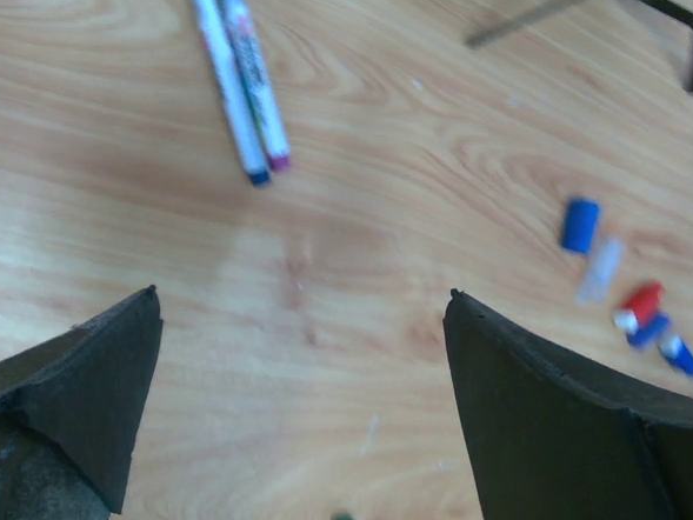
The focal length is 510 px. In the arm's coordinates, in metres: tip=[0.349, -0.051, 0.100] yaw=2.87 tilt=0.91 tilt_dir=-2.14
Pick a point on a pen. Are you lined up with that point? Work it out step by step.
Pen: pixel (214, 28)
Where the gripper would land if lowered vertically: (232, 272)
Gap right in the picture ≈ -0.012 m
Gap up in the picture ≈ 0.104 m
Picture right, in the arm's axes = (cos(yaw), sin(yaw)) = (cos(2.87), sin(2.87)) = (-0.963, 0.268)
Picture up, in the arm's axes = (-sin(yaw), cos(yaw)) = (-0.268, -0.963)
Move = gap right × picture right + gap up × picture up = -0.012 × (-0.963, 0.268) + 0.104 × (-0.268, -0.963) = (-0.016, -0.103) m
Goal = tip + move = (0.349, -0.051) + (-0.016, -0.103) = (0.333, -0.154) m
Distance to move = √((-0.016)² + (-0.103)²) = 0.104 m
Lined up (within 0.02 m)? 0.104 ≥ 0.02, so no
